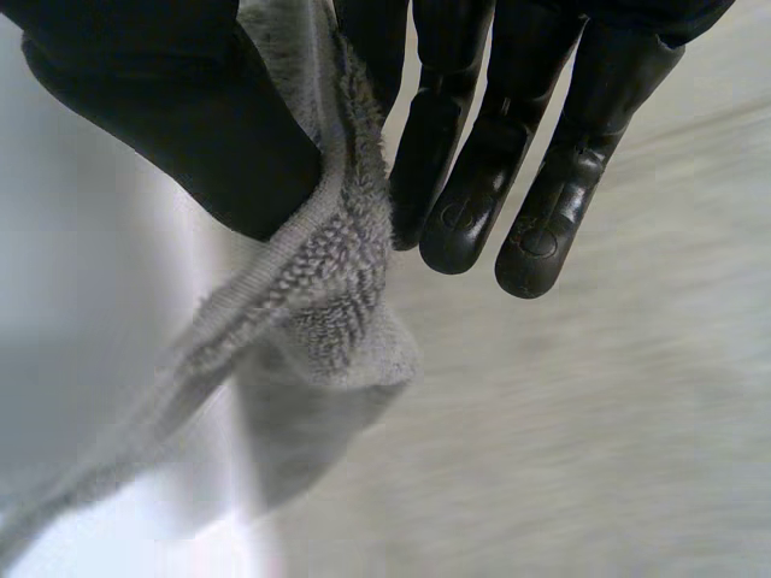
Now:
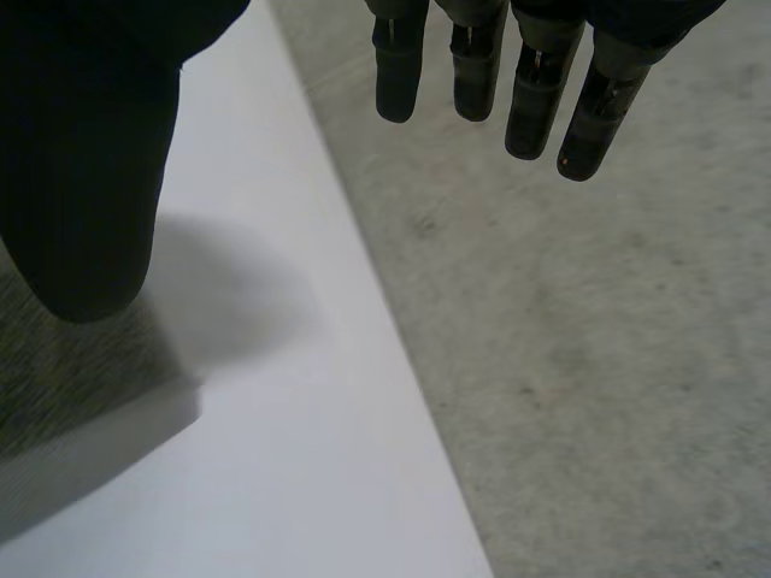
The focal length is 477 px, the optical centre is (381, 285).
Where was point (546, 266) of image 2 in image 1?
[395, 465]
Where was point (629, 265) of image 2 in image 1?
[459, 476]
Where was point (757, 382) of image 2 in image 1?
out of view
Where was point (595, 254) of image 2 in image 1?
[434, 462]
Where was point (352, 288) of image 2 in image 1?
[224, 471]
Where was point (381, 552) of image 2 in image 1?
out of view
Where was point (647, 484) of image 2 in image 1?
out of view
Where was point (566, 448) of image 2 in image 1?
out of view
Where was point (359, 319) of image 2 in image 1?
[224, 502]
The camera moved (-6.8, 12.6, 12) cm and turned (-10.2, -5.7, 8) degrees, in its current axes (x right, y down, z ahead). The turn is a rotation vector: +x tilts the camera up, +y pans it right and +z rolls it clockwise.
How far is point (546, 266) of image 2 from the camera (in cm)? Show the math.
Same point in image 1: (395, 465)
Lens distortion: small
With the camera's turn undone = (395, 465) rotated by (10.2, 5.7, -8) degrees = (459, 368)
Disparity in y = 368 - 266 = 102 px
Pixels from centre = 368 - 285 = 83 px
Depth = (focal length * move down - pixels from centre * move ahead) / disparity = (477 * 12.6 - 83 * 12) / 102 = (6010.2 - 996) / 102 = 5014.2 / 102 = 49.2 cm
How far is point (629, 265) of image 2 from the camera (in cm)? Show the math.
Same point in image 1: (459, 476)
Lens distortion: small
With the camera's turn undone = (459, 476) rotated by (10.2, 5.7, -8) degrees = (523, 371)
Disparity in x = 523 - 629 = -106 px
Pixels from centre = 523 - 381 = 142 px
Depth = (focal length * move right - pixels from centre * move ahead) / disparity = (477 * (-6.8) - 142 * 12) / (-106) = (-3243.6 - 1704) / (-106) = -4947.6 / (-106) = 46.7 cm
